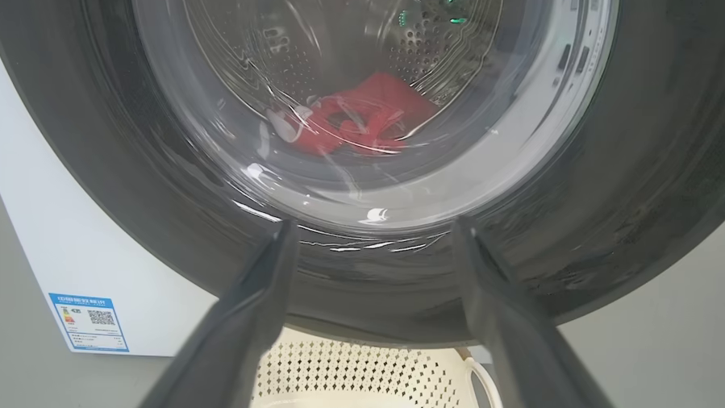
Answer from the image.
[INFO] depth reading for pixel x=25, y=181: 36 cm
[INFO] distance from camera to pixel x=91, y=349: 52 cm
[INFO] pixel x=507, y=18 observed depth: 34 cm
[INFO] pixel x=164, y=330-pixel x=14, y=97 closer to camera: pixel x=14, y=97
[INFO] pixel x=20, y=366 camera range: 52 cm
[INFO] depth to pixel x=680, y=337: 75 cm
